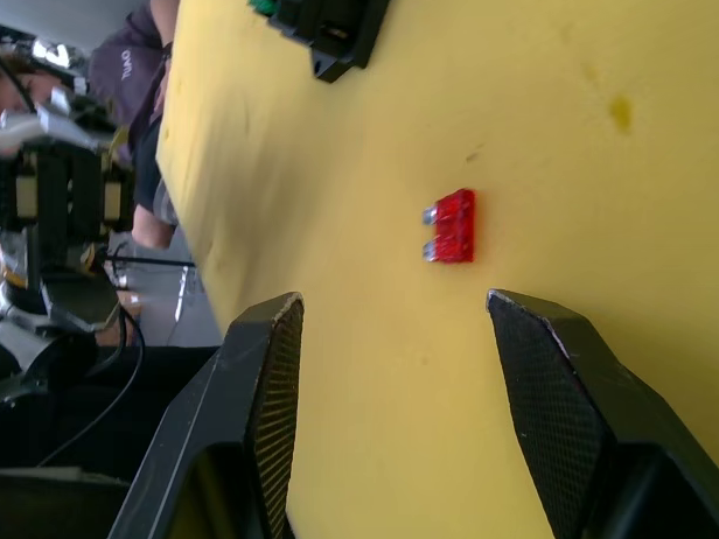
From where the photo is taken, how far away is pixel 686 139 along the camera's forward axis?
0.241 ft

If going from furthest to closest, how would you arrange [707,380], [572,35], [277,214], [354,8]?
[277,214], [354,8], [572,35], [707,380]

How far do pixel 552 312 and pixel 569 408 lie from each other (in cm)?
2.0

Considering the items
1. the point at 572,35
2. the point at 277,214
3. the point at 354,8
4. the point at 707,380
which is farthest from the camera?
the point at 277,214

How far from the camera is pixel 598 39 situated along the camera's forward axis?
0.287 ft

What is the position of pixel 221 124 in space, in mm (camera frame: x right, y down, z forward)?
(-95, -100, 312)

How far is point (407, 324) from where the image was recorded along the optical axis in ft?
0.427

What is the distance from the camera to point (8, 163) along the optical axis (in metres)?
0.204

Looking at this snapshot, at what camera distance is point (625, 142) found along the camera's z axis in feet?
0.270

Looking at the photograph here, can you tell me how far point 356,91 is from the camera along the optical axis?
0.542 feet

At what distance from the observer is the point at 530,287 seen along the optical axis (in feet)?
0.308

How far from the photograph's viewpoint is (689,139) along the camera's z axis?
0.073 meters

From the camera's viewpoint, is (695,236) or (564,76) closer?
(695,236)

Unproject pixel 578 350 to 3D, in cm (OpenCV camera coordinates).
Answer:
(3.5, 1.3, 7.3)

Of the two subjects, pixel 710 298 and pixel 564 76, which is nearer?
pixel 710 298

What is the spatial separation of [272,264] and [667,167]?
0.557ft

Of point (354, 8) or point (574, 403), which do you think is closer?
point (574, 403)

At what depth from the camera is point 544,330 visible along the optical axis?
79mm

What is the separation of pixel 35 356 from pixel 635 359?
0.427 m

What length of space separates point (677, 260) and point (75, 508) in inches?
11.41

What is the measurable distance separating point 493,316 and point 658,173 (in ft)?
0.138

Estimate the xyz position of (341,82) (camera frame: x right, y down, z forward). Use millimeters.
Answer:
(-7, -72, 175)

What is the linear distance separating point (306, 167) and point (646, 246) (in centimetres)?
14.3
